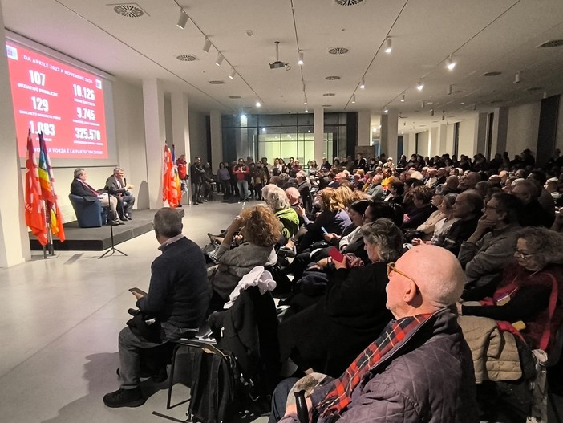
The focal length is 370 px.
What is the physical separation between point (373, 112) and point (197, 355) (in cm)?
1663

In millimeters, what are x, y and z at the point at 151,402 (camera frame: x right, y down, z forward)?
(-785, 1149, 2227)

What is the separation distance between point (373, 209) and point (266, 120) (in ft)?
50.2

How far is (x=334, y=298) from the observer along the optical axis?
5.96ft

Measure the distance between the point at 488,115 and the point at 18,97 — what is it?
1911 centimetres

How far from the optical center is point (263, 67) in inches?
324

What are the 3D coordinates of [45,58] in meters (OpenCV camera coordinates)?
(-4.26, -2.76, 6.66)

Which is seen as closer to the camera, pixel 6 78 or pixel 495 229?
pixel 495 229

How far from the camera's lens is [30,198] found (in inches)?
206

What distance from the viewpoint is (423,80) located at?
32.7 feet

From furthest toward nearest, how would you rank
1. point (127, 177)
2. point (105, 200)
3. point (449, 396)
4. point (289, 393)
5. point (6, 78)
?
point (127, 177) > point (105, 200) > point (6, 78) > point (289, 393) > point (449, 396)

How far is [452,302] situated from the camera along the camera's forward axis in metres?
0.98

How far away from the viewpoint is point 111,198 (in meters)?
7.54

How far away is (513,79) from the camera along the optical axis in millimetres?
10117

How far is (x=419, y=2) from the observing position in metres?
4.87

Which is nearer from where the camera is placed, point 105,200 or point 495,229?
point 495,229

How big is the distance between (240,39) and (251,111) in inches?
411

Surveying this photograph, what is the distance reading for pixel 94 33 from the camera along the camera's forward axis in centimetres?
599

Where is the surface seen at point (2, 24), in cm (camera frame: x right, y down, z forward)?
(-360, -241, 477)

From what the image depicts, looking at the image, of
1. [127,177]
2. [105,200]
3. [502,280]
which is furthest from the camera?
[127,177]

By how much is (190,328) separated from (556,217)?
11.1 ft

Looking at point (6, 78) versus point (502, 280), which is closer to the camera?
point (502, 280)

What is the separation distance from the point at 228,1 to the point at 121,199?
4.69 m
